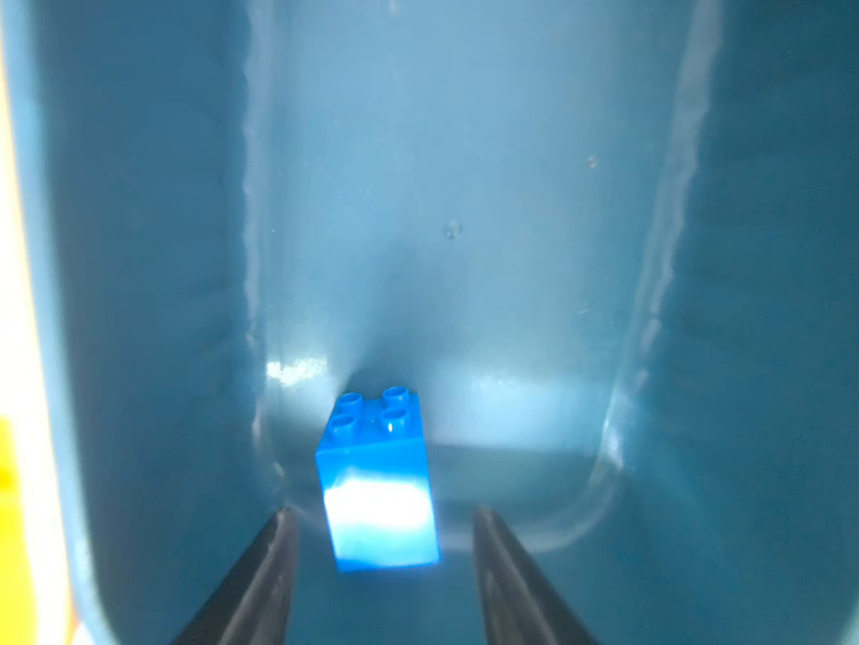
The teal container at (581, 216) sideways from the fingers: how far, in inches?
right by 2.6 inches
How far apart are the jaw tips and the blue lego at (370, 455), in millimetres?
18 millimetres
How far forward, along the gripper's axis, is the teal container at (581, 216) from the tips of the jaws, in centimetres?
5.6 centimetres
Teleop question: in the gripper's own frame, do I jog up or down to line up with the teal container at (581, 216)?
up
